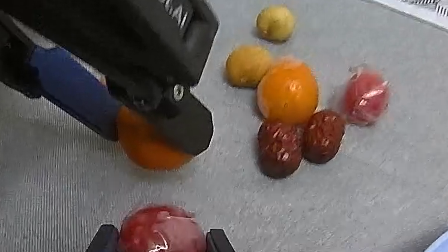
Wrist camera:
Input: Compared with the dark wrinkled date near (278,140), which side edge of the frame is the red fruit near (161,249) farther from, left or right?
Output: Right.
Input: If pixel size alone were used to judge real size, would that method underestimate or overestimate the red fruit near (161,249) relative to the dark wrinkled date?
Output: Overestimate.
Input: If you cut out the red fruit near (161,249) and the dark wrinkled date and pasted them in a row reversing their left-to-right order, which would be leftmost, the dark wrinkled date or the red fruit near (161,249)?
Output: The dark wrinkled date.
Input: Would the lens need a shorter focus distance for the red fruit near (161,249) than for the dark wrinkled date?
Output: Yes.
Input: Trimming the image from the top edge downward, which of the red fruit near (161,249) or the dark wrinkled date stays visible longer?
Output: The red fruit.
